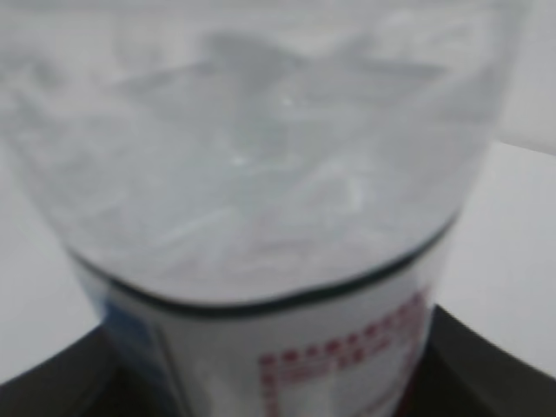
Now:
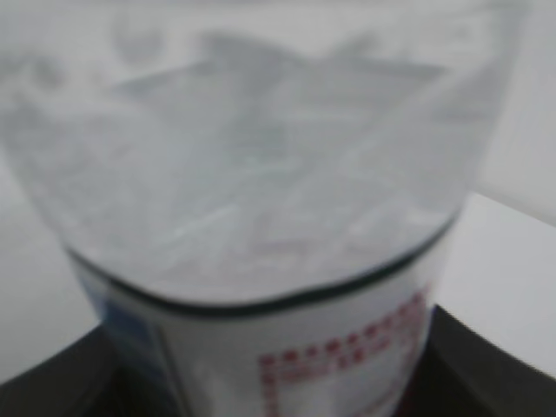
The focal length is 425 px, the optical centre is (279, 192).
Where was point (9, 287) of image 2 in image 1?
out of view
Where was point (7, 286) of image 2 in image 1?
out of view
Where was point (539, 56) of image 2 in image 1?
out of view
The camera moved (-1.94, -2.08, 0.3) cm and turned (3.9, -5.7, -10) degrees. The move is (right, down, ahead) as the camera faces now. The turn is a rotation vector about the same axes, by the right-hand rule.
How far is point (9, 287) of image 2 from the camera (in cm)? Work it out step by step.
Same point in image 1: out of view, so can't triangulate
Estimated depth ≈ 27.5 cm
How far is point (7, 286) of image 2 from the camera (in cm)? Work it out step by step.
Same point in image 1: out of view, so can't triangulate
Estimated depth ≈ 27.6 cm
